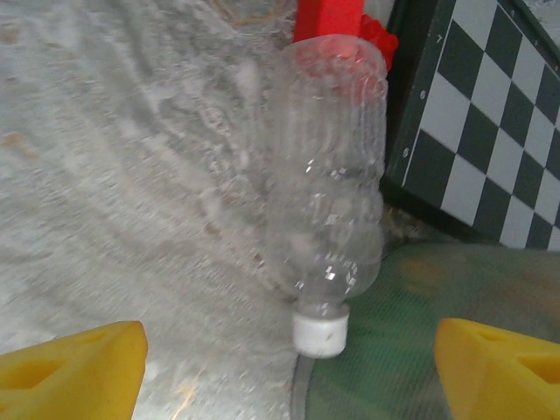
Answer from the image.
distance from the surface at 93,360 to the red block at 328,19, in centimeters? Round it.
20 centimeters.
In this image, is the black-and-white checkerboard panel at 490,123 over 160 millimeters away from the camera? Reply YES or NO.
YES.
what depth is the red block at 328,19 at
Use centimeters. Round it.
19 centimeters.
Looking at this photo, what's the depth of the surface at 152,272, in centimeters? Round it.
18 centimeters.
